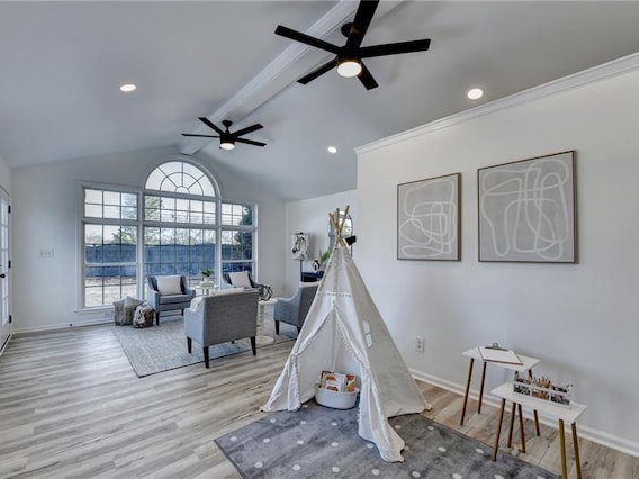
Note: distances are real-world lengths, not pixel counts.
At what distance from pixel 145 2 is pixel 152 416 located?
3.07 m

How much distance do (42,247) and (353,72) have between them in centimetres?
588

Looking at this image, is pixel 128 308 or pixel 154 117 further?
pixel 128 308

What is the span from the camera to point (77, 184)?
5804 millimetres

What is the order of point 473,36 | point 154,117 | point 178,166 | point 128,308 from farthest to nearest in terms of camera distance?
point 178,166
point 128,308
point 154,117
point 473,36

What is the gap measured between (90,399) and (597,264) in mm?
4368

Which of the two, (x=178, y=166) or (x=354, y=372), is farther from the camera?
(x=178, y=166)

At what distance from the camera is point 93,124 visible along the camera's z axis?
13.9 ft

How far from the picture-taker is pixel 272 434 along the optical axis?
245 centimetres

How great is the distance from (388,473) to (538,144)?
2.68 m

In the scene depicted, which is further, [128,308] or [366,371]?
[128,308]

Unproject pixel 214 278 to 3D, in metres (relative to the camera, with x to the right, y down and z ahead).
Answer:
(-2.41, 0.89, 7.57)

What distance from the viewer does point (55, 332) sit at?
17.6ft

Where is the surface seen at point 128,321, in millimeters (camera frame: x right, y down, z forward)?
(-3321, 1425, 5776)

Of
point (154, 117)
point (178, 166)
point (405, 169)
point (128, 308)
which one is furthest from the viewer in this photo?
point (178, 166)

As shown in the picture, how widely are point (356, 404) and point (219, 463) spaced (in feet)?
4.09

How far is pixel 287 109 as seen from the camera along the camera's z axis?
4.67 metres

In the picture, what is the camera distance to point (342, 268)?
283 cm

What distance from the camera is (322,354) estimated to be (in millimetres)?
3140

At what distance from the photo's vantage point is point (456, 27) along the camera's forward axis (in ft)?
8.70

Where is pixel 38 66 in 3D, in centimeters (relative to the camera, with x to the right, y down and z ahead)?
(-214, -132, 255)

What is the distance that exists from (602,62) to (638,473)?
3.05 m

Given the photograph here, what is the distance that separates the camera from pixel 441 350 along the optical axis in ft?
10.5
